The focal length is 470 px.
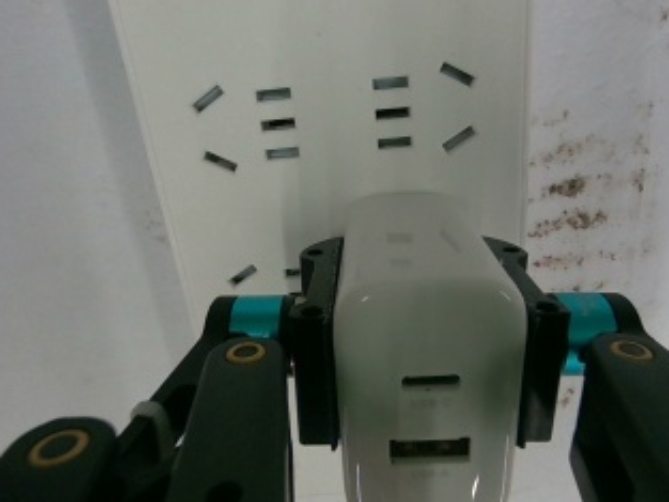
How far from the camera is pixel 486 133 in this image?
10.2 cm

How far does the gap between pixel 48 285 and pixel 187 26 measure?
0.102 m

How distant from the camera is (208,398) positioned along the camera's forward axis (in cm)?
6.2

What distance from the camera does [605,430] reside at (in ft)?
0.212

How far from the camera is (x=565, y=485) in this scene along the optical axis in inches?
6.89

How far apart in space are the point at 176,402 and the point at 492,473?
2.14 inches

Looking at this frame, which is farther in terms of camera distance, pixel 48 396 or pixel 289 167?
pixel 48 396

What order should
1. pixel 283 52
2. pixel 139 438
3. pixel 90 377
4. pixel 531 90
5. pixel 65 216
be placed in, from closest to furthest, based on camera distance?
pixel 139 438
pixel 283 52
pixel 531 90
pixel 65 216
pixel 90 377

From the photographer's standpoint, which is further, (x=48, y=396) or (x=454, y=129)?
(x=48, y=396)

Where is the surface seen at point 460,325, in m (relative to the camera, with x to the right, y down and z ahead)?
(0.019, 0.011, 0.070)

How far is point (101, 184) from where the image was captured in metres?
0.141

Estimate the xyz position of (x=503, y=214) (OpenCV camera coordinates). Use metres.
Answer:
(0.040, -0.009, 0.108)

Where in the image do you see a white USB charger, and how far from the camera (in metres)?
[428,347], 0.071 metres

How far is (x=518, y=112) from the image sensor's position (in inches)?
3.93

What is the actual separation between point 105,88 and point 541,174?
0.411 feet

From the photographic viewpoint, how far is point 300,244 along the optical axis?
0.114 metres

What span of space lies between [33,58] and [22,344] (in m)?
0.094

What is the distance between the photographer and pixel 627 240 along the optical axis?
138mm
